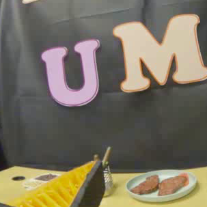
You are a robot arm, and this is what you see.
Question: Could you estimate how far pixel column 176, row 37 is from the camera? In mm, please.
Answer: about 843 mm

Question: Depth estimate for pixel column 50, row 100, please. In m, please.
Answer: about 1.052 m

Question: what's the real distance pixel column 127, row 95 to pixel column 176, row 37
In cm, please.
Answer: about 34.7 cm

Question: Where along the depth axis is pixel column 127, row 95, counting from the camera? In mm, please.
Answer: about 931 mm

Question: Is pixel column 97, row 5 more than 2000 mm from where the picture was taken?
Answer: no

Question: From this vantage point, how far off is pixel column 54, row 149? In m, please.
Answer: about 1.046 m

